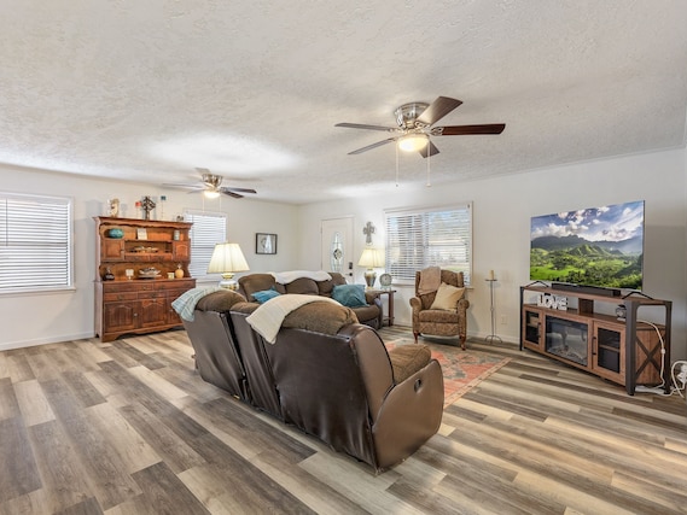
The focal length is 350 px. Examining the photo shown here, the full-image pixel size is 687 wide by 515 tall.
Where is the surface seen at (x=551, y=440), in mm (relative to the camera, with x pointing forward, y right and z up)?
(2468, 1418, -1257)

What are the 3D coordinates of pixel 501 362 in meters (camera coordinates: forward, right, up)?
(4.20, 1.85, -1.23)

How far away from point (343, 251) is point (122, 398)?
4.83 m

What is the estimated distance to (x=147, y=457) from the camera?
2162 mm

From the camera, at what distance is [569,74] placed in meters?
2.36

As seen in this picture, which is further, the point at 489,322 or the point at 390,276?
the point at 390,276

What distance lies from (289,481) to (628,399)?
305 centimetres

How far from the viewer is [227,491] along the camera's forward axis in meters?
1.87

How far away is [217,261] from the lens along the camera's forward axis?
3.97 m

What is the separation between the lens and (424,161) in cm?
435

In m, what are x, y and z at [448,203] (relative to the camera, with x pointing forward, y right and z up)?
(5.73, 1.68, 0.88)

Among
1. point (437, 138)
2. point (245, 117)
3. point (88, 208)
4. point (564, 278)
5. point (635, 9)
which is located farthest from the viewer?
point (88, 208)

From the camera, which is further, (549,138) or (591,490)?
(549,138)

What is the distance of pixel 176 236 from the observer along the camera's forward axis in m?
5.87

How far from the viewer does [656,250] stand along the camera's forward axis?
400cm

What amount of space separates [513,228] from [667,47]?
315cm

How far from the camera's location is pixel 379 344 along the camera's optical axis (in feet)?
6.35

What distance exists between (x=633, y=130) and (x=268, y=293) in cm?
442

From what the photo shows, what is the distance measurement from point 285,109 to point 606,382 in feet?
13.0

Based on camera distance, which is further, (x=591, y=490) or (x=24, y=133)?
(x=24, y=133)

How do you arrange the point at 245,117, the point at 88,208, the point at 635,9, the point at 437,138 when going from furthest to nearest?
the point at 88,208, the point at 437,138, the point at 245,117, the point at 635,9

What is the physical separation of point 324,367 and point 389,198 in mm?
4930

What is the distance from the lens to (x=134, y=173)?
4828 millimetres
